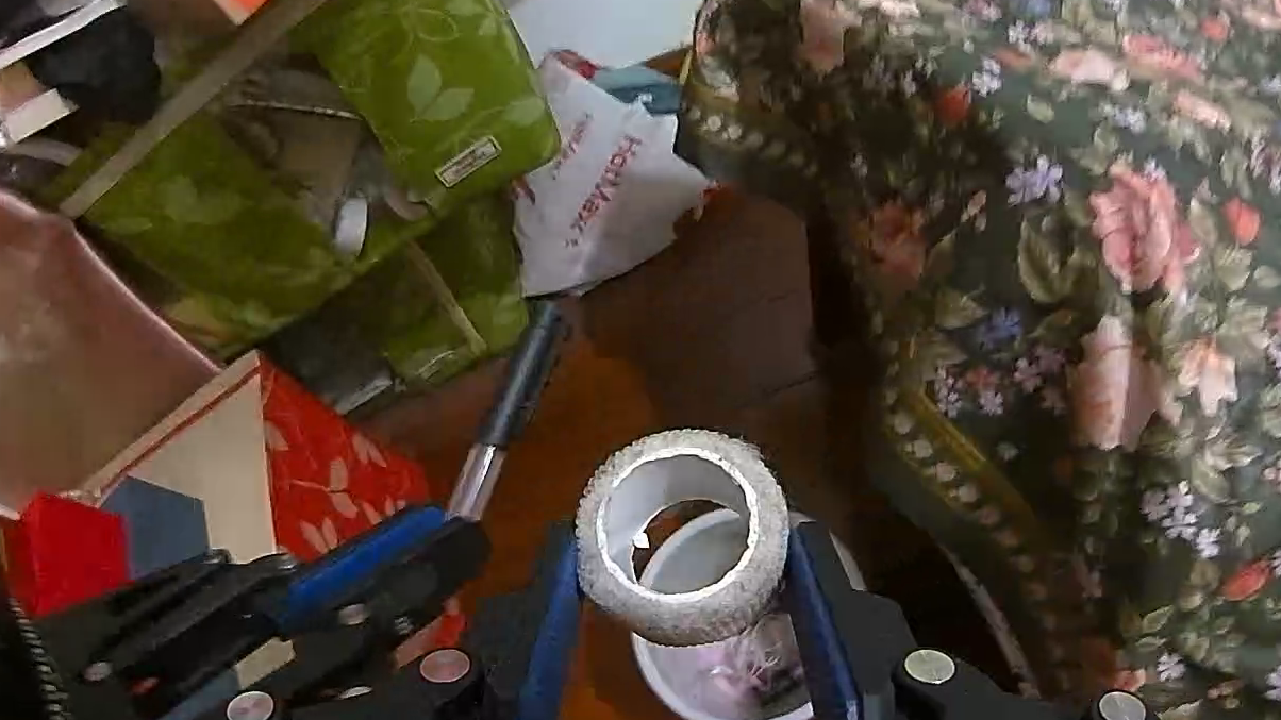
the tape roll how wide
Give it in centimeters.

3.9

